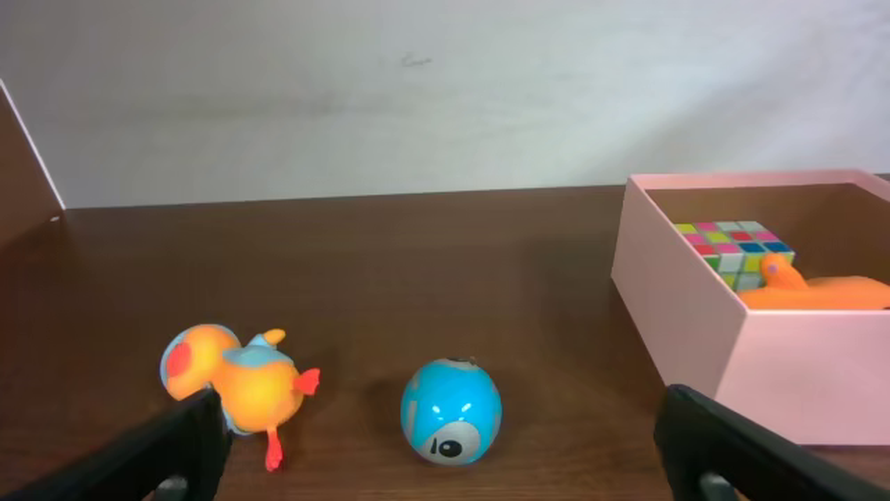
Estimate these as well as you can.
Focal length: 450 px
**in the photo, does the cube seen at column 733, row 244 have to go down or up to get to the orange toy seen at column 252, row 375?**
down

**I need the image direction: is the ball up or down from the cube seen at column 733, row 244 in this shot?**
down

**The ball stays put while the cube seen at column 733, row 244 is moved to it. Is that move closer to the camera or farther from the camera?**
closer

**Alignment check: must the cube seen at column 733, row 244 move left or right in the picture to be in line with the fixed gripper?**
left

**To close up the space between the gripper and the orange toy, which way should the gripper move sideways?**
left

**Which way along the image's horizontal axis does the orange toy need to go to meet the ball? Reply with left or right.**
right

